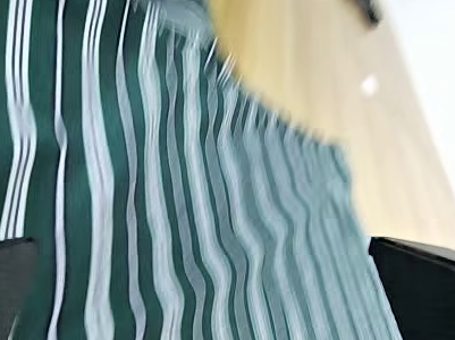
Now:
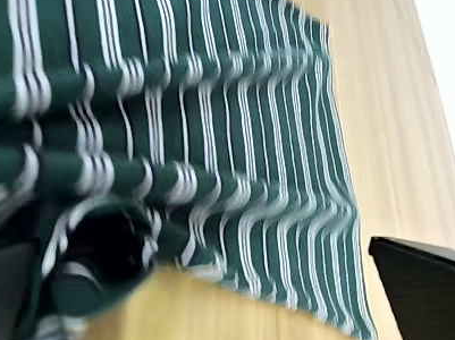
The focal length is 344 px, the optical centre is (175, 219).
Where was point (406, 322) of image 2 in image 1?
on the gripper
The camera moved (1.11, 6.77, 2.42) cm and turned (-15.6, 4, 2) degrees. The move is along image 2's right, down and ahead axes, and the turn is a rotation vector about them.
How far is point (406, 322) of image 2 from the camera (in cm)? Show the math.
Same point in image 1: it moves with the camera, so can't triangulate
Depth by eye ≈ 7.9 cm
